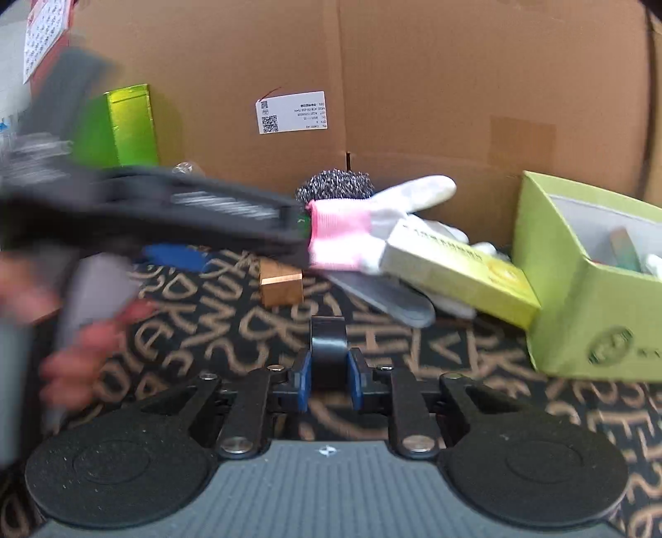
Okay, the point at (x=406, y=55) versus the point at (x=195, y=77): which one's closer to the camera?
The point at (x=406, y=55)

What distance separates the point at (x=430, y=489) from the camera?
Roughly 43 millimetres

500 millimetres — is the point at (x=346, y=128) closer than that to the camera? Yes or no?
Yes

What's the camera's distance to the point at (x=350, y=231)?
Roughly 264 millimetres

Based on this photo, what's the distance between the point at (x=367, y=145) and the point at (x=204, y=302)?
Roughly 212 millimetres

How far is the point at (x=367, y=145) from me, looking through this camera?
Roughly 283 millimetres

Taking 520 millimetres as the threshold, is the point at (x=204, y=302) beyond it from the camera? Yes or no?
No

